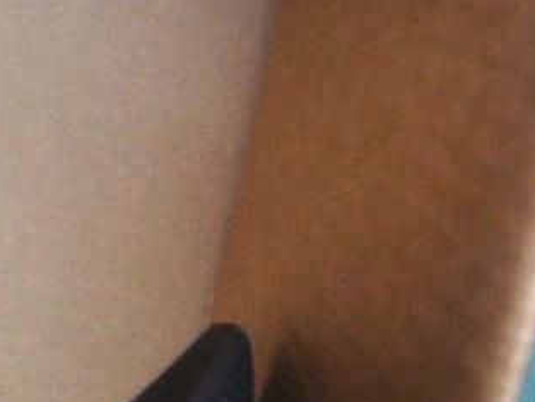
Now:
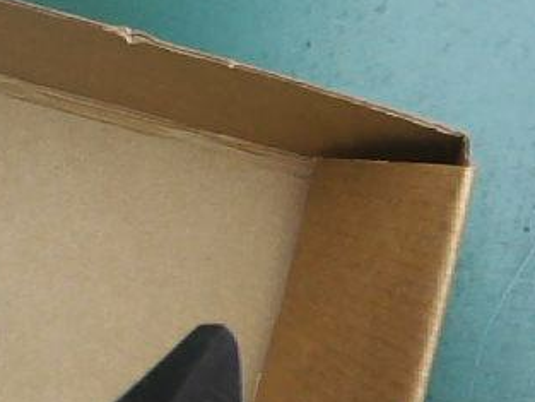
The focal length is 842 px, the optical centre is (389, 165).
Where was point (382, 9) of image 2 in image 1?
out of view
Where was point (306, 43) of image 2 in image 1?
out of view
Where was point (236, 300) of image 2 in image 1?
[51, 143]
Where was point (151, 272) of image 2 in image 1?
out of view
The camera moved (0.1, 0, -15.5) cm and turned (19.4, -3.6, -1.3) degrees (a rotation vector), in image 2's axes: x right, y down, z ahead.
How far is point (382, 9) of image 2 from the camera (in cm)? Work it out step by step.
Same point in image 1: out of view, so can't triangulate
Estimated depth: about 33.7 cm
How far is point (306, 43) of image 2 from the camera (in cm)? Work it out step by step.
Same point in image 1: out of view, so can't triangulate
Estimated depth: about 33.5 cm
